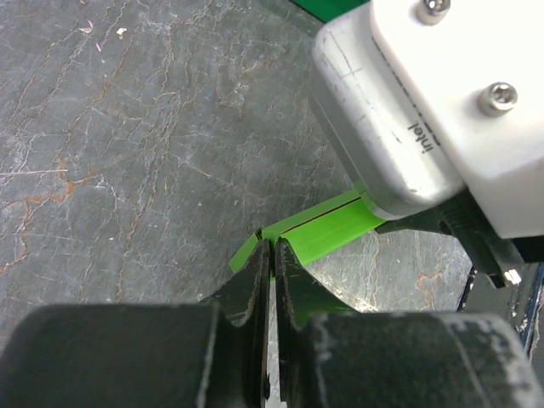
Need depth of the surface at x=371, y=303 from the camera.
Options: 10.0 in | 18.4 in | 33.9 in
10.0 in
The surface at x=502, y=314 — depth?
Options: 19.0 in | 10.9 in
10.9 in
Please report the distance between the lens and the surface at x=239, y=240.
Options: 44.8 in | 4.4 in | 9.5 in | 20.6 in
9.5 in
Please report the distance between the lens and the surface at x=153, y=133.
Options: 2.6 in | 9.8 in | 1.3 in | 5.0 in
9.8 in
